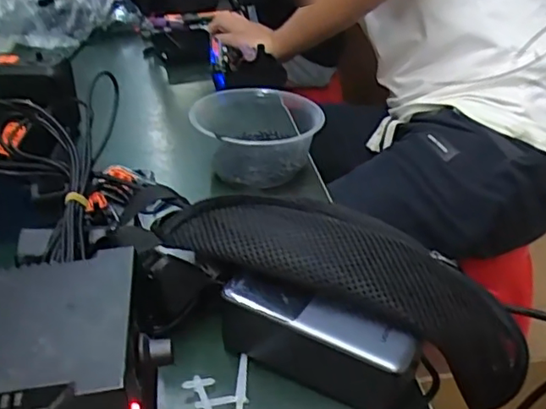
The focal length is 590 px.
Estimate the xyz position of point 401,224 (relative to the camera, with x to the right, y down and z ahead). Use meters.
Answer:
(0.171, 0.027, 0.779)

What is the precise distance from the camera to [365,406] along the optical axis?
0.379 m

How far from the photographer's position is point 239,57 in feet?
2.651

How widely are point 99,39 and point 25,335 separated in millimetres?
754

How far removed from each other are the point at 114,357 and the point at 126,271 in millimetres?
68

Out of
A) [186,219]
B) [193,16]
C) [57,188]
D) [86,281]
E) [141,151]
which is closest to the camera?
[86,281]

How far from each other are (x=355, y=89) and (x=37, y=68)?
3.976ft

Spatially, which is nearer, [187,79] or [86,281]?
[86,281]

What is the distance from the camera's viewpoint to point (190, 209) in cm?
41.7

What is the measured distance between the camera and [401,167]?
32.17 inches

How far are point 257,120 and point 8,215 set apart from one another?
27.5 cm

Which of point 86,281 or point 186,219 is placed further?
point 186,219

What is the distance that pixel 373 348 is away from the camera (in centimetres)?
35.1

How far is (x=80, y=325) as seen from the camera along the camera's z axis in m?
0.310

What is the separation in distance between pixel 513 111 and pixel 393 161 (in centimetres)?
18.0

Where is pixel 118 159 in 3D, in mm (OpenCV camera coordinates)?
(-160, -47, 614)

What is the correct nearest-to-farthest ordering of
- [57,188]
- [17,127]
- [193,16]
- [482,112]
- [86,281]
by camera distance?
[86,281] → [57,188] → [17,127] → [482,112] → [193,16]

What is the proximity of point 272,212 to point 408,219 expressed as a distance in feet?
1.311

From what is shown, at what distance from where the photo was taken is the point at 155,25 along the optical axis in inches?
39.71

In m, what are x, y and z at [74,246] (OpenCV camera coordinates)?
(-0.147, 0.031, 0.442)

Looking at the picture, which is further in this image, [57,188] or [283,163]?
[283,163]

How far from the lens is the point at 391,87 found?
985mm

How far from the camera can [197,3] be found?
3.529 feet
